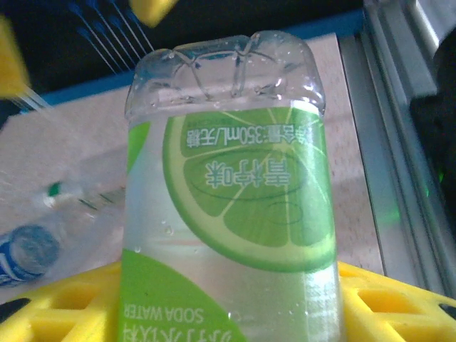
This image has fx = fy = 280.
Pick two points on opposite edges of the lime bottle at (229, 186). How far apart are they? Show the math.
Physical size ≈ 5.0 cm
Edge pixels: (126, 186), (330, 186)
Size in pixels = 330 - 126 = 204 px
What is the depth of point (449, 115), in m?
0.269
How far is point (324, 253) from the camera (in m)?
0.061
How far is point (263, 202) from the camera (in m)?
0.061
